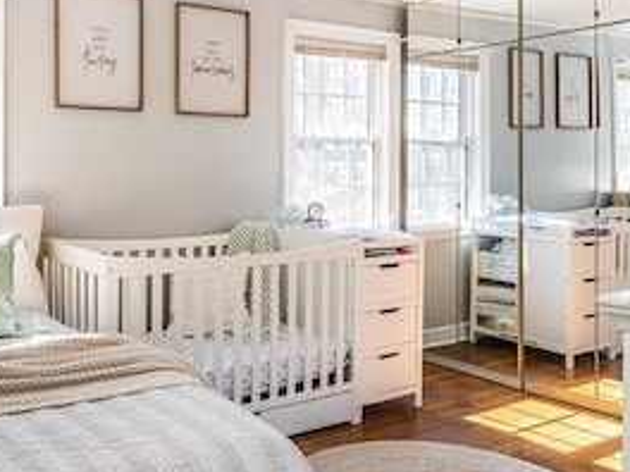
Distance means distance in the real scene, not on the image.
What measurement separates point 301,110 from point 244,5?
73cm

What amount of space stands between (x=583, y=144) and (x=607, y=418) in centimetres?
137

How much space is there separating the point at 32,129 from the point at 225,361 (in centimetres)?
142

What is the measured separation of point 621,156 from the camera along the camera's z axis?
3.92 metres

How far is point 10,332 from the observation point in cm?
240

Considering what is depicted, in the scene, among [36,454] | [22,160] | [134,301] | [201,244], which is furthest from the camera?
[201,244]

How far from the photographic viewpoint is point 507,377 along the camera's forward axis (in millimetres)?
4398

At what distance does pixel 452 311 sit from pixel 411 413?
1298 millimetres

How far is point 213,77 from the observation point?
3.95m

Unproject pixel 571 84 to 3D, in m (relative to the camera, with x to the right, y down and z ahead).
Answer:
(1.30, -0.80, 4.03)

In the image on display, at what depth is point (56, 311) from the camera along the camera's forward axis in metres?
3.15

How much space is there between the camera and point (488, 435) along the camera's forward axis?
3.55 metres

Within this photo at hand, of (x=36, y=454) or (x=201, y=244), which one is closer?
(x=36, y=454)

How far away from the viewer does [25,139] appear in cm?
328

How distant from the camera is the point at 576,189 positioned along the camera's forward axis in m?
4.10

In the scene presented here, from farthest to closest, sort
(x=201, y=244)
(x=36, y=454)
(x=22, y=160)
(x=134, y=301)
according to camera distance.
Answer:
(x=201, y=244) > (x=22, y=160) > (x=134, y=301) > (x=36, y=454)

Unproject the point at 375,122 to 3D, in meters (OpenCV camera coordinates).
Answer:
(0.36, -0.74, 4.76)

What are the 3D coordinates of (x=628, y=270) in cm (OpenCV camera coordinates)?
(153, 16, 400)

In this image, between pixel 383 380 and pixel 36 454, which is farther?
pixel 383 380

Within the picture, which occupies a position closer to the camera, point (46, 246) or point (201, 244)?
point (46, 246)

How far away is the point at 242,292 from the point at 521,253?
188 centimetres

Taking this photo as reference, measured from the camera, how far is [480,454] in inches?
129

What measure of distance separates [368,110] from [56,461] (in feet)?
12.0
